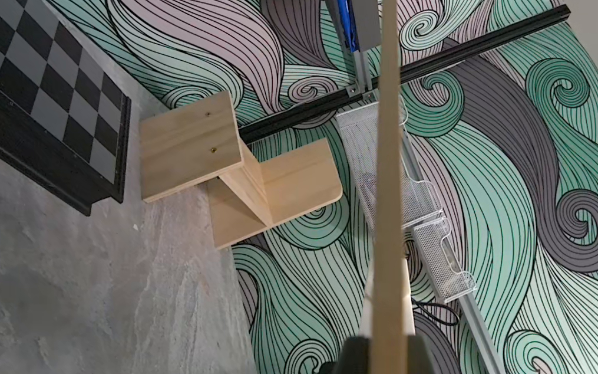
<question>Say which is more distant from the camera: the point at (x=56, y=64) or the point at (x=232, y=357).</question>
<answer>point at (x=232, y=357)</answer>
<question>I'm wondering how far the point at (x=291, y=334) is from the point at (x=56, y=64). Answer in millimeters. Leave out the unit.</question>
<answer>604</answer>
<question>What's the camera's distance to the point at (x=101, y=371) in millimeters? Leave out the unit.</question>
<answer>442</answer>
